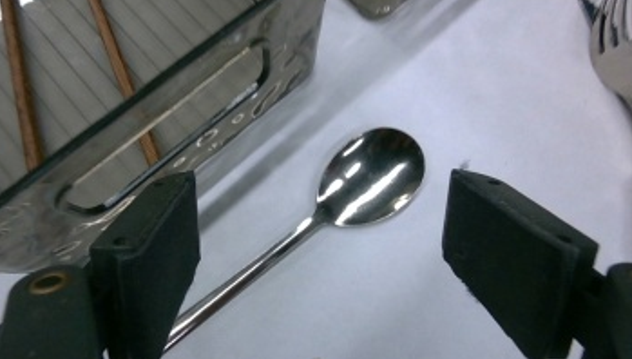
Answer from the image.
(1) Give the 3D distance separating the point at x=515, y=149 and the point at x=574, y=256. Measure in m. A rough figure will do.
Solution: About 0.14 m
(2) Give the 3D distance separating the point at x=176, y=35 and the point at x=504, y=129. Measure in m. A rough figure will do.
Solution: About 0.17 m
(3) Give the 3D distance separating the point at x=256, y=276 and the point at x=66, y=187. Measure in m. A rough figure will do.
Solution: About 0.08 m
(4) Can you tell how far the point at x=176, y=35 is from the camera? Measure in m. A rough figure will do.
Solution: About 0.19 m
